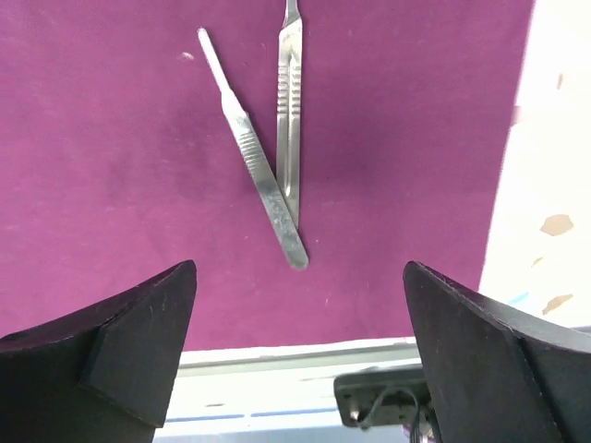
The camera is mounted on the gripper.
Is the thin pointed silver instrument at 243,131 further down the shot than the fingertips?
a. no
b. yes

a

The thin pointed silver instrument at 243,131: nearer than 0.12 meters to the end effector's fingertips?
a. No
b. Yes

b

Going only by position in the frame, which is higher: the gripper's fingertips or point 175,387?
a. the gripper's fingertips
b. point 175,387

a

